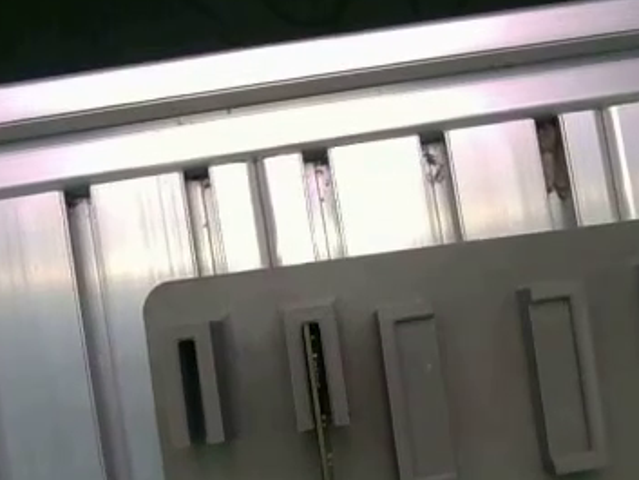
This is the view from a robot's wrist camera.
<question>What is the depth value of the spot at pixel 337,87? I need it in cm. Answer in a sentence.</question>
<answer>Seen from the camera, the spot at pixel 337,87 lies at a depth of 25.0 centimeters.</answer>
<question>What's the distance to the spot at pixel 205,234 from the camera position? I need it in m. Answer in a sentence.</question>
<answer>Looking through the camera, the spot at pixel 205,234 is about 0.242 meters away.</answer>
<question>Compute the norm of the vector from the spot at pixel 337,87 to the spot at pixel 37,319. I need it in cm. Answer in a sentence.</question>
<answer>The segment joining the spot at pixel 337,87 and the spot at pixel 37,319 has a length of 12.7 centimeters.</answer>
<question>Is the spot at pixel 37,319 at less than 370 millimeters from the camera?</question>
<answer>Yep</answer>
